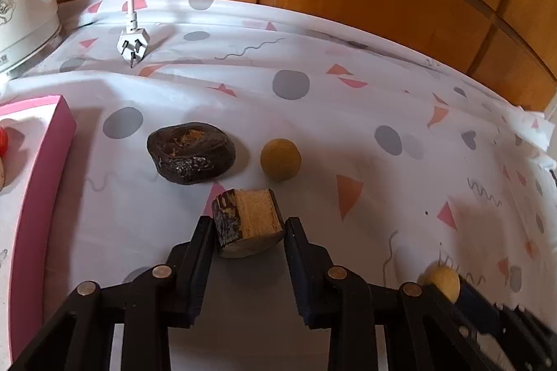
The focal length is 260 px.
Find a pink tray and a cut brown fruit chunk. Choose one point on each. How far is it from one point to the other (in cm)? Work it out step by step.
Pink tray: at (39, 199), depth: about 9.9 cm
Cut brown fruit chunk: at (248, 224), depth: about 10.4 cm
Offset across the image: about 11.0 cm
Depth offset = 10.4 - 9.9 = 0.5 cm
Distance = sqrt(offset across the image^2 + depth offset^2) = sqrt(11.0^2 + 0.5^2) = 11.0 cm
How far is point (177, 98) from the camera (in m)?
0.179
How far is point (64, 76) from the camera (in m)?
0.176
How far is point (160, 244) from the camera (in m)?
0.118
